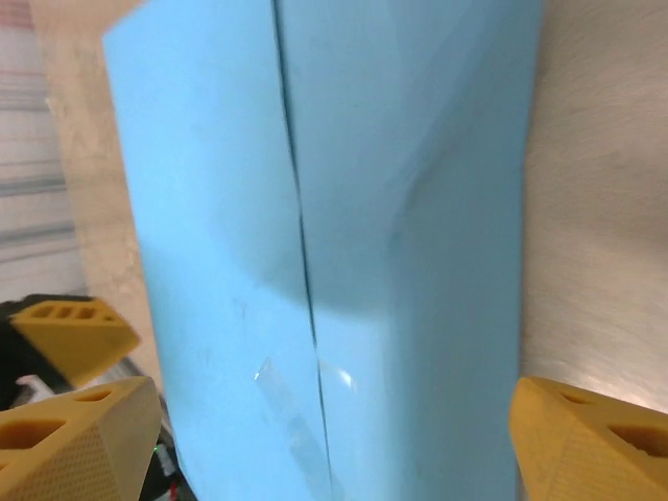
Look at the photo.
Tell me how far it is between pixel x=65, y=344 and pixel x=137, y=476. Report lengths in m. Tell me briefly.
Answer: Looks like 0.181 meters.
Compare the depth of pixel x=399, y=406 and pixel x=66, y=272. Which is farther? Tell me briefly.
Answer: Looks like pixel x=66, y=272.
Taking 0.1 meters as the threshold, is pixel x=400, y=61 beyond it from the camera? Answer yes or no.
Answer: no
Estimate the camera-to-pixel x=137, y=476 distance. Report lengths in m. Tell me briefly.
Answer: Maybe 0.087 meters.
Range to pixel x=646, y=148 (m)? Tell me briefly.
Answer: 0.107 meters, roughly.
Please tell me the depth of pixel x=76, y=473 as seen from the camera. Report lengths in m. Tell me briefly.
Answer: About 0.067 meters.
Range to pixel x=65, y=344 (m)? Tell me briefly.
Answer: 0.231 meters.
